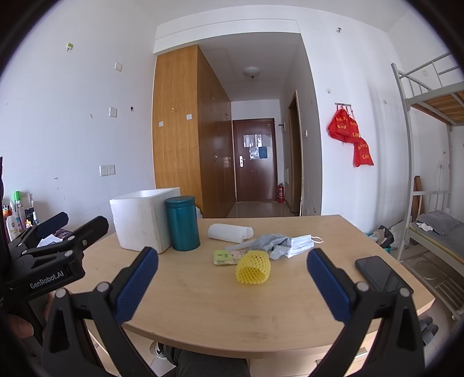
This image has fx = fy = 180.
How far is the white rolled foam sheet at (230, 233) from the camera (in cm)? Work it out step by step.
Actual size ≈ 14.0 cm
Edge pixels: (207, 231), (252, 236)
Size in pixels = √((252 - 207)² + (236 - 231)²) = 45 px
Distance from the camera = focal length × actual size / size in pixels = 180 × 14.0 / 45 = 56.0 cm
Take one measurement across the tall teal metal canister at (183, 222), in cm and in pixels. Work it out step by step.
Actual size ≈ 8.2 cm
Edge pixels: (168, 225), (197, 221)
Size in pixels = √((197 - 168)² + (225 - 221)²) = 29 px
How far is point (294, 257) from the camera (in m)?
0.40
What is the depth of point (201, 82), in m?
1.85
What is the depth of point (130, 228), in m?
0.45
